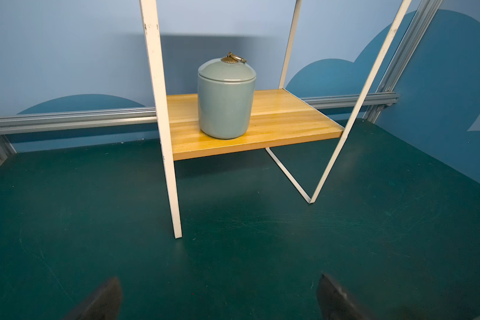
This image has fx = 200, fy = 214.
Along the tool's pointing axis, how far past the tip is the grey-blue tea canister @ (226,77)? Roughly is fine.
18 cm
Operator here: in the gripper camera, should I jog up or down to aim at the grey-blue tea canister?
up
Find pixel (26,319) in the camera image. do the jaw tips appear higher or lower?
higher
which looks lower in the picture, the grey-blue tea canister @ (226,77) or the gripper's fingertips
the gripper's fingertips
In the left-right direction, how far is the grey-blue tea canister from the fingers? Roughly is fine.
right by 1 cm
